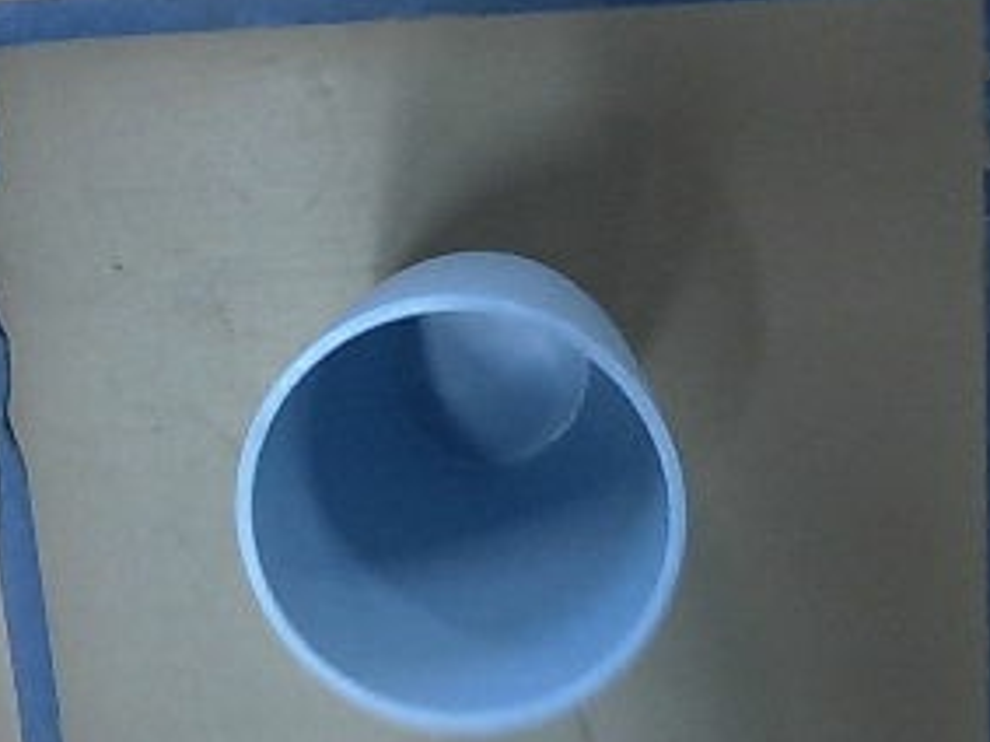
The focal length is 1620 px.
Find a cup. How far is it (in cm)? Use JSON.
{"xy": [460, 470], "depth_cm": 38.4}
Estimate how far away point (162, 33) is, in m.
0.368
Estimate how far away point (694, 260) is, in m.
0.379
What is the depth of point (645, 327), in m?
0.383
